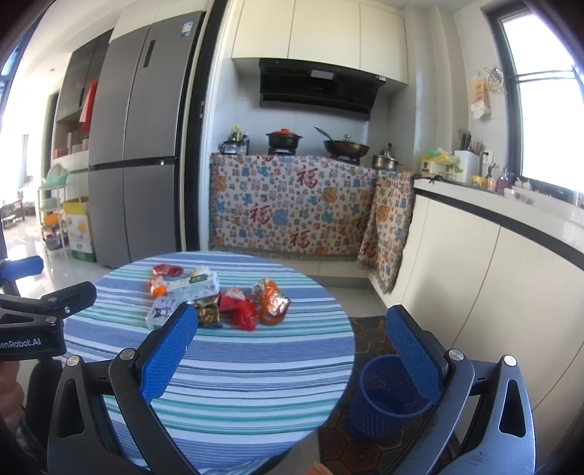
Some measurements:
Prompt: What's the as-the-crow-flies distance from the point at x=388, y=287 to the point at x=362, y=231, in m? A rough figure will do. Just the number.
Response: 0.37

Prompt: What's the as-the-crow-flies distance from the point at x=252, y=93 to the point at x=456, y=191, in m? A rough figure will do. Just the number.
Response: 1.60

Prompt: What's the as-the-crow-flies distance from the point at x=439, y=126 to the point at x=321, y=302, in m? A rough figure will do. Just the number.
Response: 1.41

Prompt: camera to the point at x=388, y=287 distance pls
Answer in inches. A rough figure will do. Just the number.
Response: 42

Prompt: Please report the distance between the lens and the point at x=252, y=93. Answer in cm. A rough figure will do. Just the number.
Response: 149

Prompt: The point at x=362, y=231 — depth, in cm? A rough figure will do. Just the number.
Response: 127

